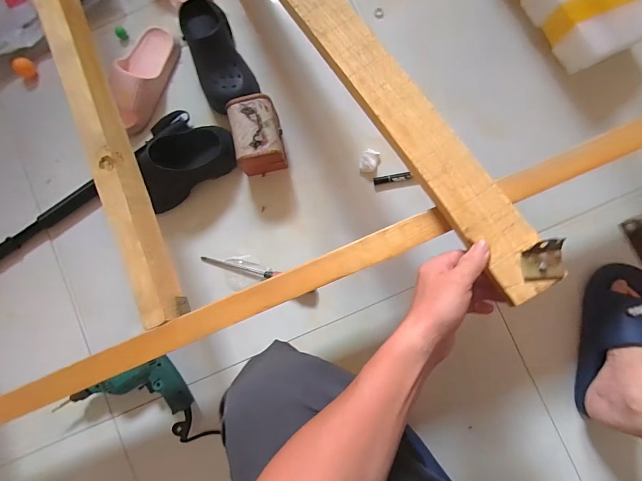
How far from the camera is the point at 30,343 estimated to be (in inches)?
32.59

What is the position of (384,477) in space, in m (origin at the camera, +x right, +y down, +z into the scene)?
(0.058, 0.217, 0.326)

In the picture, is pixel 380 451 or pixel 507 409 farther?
pixel 507 409

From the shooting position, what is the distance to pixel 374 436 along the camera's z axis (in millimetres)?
326

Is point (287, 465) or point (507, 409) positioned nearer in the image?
point (287, 465)

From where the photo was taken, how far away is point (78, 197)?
2.546 ft

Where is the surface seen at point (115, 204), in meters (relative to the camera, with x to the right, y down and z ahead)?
(-0.279, -0.049, 0.489)

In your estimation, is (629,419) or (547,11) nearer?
(629,419)

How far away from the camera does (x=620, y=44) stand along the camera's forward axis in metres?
0.625

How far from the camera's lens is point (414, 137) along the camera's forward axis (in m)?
0.451

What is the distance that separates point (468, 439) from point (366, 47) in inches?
27.93

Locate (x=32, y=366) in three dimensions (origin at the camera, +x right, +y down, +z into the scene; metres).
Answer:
(-0.665, 0.292, 0.832)

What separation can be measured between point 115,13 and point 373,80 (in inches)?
25.28

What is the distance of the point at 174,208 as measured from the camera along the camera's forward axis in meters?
0.745

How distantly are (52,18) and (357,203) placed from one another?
560 mm

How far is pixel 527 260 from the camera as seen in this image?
40.1 cm

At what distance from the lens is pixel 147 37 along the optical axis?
755mm

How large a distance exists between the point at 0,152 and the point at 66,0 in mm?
391

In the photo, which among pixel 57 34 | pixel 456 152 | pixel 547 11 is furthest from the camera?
pixel 547 11

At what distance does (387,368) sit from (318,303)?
37.1 cm

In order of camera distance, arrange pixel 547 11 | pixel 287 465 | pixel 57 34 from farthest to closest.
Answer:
pixel 547 11
pixel 57 34
pixel 287 465

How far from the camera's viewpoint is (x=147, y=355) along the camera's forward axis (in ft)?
1.581

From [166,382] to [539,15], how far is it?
1003mm
